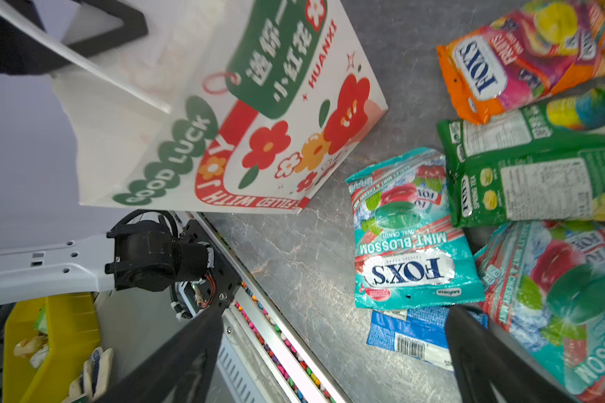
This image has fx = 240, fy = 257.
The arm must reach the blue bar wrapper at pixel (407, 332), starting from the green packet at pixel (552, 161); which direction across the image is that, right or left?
left
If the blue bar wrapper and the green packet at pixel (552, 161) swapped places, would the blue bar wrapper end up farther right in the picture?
yes
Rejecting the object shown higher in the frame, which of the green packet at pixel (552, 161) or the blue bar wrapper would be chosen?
the blue bar wrapper
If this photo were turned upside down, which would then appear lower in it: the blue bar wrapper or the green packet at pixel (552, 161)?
the green packet
